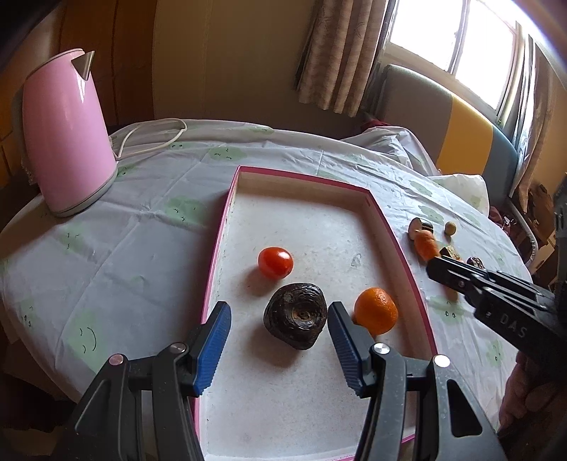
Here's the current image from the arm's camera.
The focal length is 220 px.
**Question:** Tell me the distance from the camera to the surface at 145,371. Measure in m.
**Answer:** 0.063 m

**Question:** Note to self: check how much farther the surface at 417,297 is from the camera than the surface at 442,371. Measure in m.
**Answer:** 0.122 m

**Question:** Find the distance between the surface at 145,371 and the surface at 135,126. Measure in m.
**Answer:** 0.582 m

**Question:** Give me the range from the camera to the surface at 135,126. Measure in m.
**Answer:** 0.401 m

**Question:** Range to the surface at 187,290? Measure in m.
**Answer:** 0.174 m

